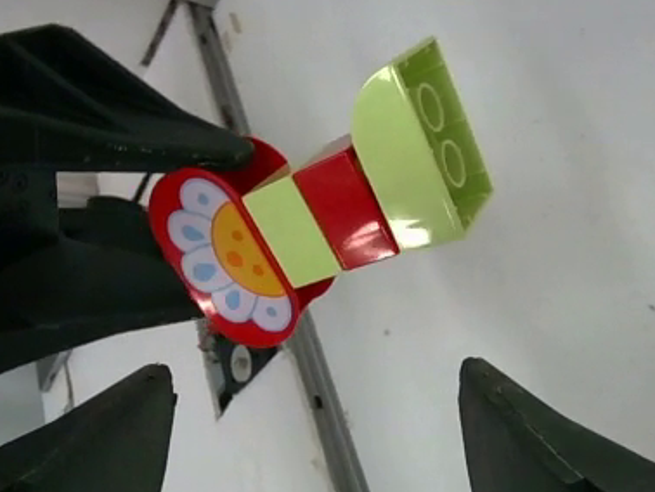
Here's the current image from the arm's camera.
**Question:** What's farther from the viewpoint: the surface at [376, 317] or the surface at [598, 260]?
**Answer:** surface at [376, 317]

**Question:** What's farther from the viewpoint: the surface at [167, 345] or the surface at [6, 300]?
**Answer:** surface at [167, 345]

**Question:** What's farther from the viewpoint: the surface at [350, 96] or the surface at [584, 470]?
**Answer:** surface at [350, 96]

**Question:** How far off is the surface at [165, 421] from whoever took this picture? [mm]
**Answer:** 140

**Question:** Estimate, in the real 3D scene, the distance from the surface at [350, 96] to the surface at [6, 300]. [mm]
**Answer:** 299

**Question:** Now find how far the surface at [584, 470] is from the surface at [376, 317]. [mm]
**Answer:** 346

**Question:** What's the straight distance from the surface at [167, 345] over to the surface at [165, 421]? [mm]
**Answer:** 552

